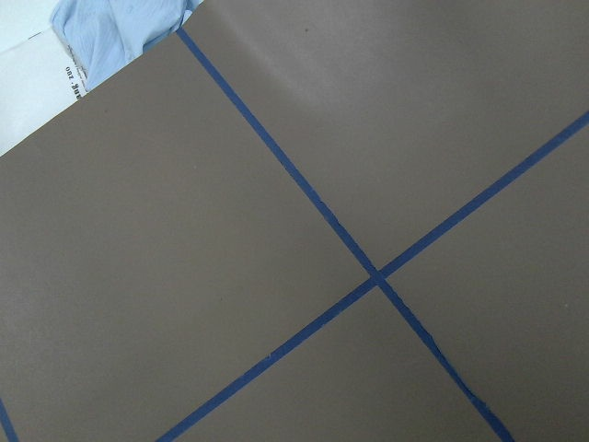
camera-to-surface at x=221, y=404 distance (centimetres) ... 41.9
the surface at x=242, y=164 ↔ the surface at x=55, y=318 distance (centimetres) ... 26.5
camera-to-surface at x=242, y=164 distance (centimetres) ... 48.1
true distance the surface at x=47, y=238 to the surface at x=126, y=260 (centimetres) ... 10.5
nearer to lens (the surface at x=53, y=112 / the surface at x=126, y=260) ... surface at x=126, y=260
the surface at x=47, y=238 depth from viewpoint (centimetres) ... 49.3
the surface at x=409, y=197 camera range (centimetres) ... 44.3
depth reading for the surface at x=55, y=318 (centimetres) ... 46.7
